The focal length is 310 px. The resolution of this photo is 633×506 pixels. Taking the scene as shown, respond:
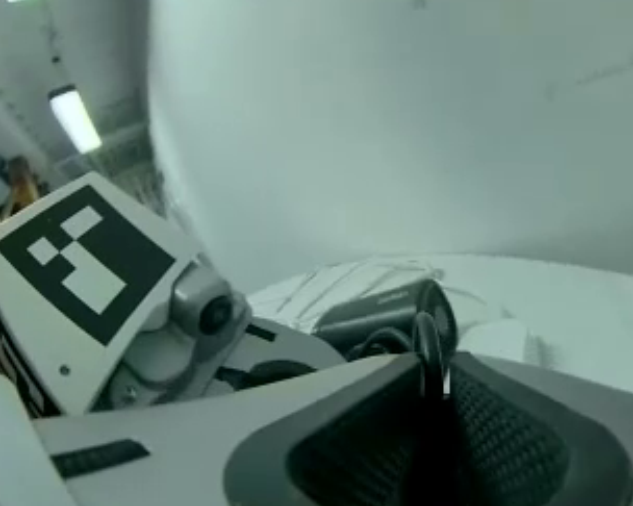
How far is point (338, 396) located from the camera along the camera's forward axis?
3.50 inches

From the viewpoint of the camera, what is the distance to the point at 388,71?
35.0 centimetres

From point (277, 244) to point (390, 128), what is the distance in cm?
75.5

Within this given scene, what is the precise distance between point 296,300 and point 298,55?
44.3 centimetres

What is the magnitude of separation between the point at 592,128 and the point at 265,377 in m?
0.30

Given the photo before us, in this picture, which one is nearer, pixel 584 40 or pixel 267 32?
pixel 584 40

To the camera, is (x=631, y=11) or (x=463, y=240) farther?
(x=463, y=240)

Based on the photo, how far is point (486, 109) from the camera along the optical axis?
265 mm

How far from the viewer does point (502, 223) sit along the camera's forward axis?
0.32 m

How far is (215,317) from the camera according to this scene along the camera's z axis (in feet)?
0.47

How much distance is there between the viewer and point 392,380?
96 millimetres

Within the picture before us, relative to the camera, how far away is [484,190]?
323 millimetres

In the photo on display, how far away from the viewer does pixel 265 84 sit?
25.26 inches

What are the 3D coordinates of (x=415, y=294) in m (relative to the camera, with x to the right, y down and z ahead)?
(0.074, 0.034, 0.237)

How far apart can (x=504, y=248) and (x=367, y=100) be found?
27.9 cm

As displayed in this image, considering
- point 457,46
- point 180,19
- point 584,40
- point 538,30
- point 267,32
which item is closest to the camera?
point 584,40

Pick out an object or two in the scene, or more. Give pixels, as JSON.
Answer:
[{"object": "black plug", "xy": [427, 471]}]

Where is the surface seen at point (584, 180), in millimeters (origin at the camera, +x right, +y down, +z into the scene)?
(242, -63, 214)
